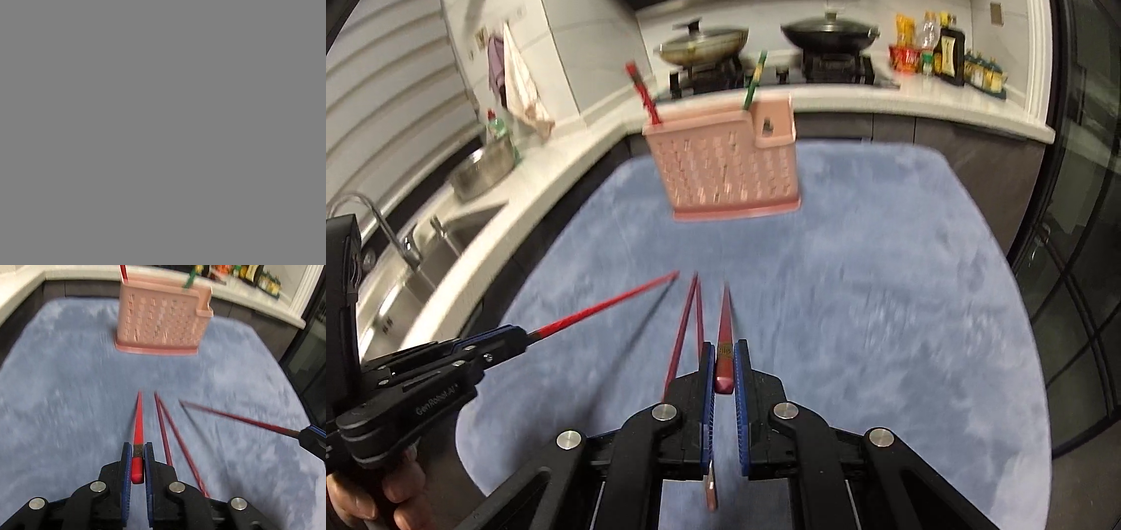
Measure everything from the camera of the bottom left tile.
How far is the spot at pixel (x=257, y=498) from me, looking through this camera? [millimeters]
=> Maybe 258 mm.
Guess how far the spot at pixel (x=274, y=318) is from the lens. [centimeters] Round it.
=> It's about 87 cm away.
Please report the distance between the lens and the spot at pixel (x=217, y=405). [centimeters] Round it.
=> About 36 cm from the camera.
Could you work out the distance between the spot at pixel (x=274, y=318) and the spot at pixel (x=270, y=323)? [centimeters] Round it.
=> Approximately 3 cm.
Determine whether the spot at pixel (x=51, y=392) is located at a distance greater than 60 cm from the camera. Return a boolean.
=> false
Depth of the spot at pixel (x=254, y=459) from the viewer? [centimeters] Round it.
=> Roughly 30 cm.
